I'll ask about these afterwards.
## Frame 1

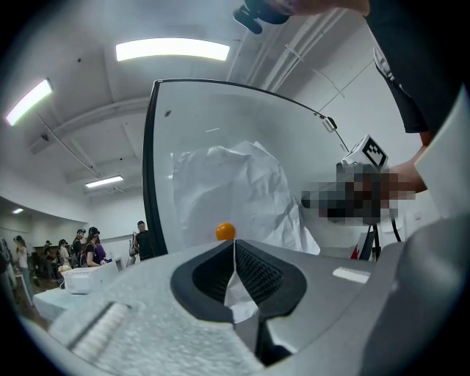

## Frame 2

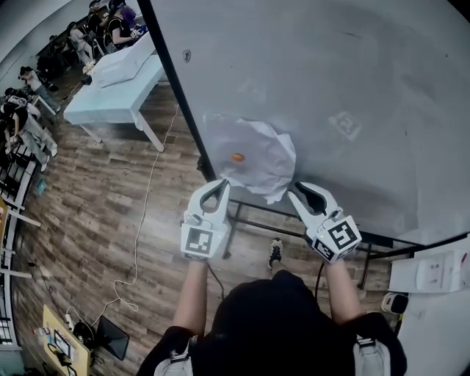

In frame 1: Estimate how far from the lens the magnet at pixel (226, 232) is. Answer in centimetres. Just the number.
16.0

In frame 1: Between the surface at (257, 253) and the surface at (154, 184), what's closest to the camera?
surface at (257, 253)

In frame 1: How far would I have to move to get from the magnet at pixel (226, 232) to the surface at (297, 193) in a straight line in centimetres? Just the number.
19.6

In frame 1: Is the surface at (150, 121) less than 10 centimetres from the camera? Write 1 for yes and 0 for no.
0

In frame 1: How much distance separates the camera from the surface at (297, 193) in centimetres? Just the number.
24.8

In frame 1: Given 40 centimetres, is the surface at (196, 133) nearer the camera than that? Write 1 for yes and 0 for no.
1

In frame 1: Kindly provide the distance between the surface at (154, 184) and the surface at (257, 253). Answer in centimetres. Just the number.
17.8

